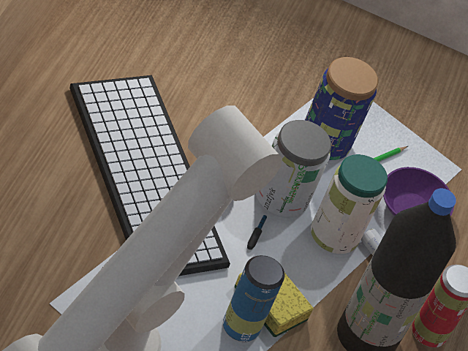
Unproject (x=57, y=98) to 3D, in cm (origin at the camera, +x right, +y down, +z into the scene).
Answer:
(-26.3, -11.5, 210.4)

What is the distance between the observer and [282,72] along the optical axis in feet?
7.382

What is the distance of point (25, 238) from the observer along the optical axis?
6.333 ft

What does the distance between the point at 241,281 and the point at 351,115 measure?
0.365 m

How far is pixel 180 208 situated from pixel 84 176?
466 millimetres

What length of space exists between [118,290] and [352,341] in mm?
468

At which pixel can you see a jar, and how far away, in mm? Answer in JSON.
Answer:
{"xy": [344, 102], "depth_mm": 2049}

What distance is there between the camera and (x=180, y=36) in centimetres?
224.8

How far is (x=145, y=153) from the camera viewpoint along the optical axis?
2053mm

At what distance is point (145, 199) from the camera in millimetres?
1999

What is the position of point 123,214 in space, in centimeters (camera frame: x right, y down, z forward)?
(-15.5, 5.5, 197.6)

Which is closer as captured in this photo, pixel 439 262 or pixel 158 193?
pixel 439 262

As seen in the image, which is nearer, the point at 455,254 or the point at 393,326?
the point at 393,326

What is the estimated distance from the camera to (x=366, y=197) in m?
1.938

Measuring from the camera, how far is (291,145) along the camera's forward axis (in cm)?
197.1

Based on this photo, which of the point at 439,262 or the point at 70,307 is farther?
the point at 439,262

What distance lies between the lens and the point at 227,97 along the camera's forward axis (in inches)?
86.10

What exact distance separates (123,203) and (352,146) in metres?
0.400
